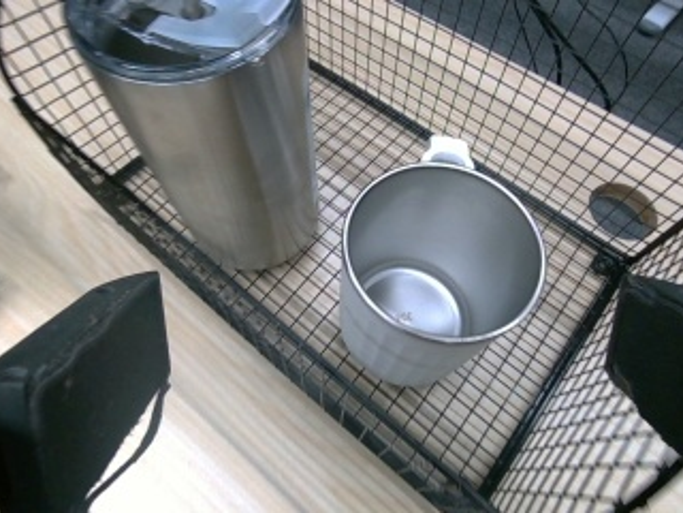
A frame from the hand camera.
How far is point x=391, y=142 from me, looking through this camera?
Around 365 mm.
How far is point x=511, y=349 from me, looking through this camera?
Around 289 mm.
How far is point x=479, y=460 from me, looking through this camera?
Around 260 mm.
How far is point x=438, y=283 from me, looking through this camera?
Around 292 mm.
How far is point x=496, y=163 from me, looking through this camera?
Around 357 mm.
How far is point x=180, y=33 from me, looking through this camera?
Around 166 mm.
